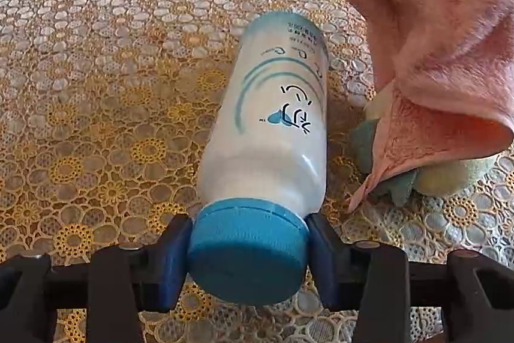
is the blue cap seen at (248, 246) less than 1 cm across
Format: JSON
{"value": false}
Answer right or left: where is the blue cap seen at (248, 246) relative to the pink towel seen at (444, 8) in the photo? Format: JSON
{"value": "left"}
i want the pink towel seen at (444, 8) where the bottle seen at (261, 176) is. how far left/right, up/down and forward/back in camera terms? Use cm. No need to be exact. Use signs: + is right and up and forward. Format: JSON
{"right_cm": -8, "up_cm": -6, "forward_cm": -4}
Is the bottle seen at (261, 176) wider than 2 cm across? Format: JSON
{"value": true}
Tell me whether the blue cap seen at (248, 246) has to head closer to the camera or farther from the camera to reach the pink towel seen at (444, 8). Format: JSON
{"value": "farther"}
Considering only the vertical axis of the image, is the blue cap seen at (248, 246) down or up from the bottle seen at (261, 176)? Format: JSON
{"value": "down"}
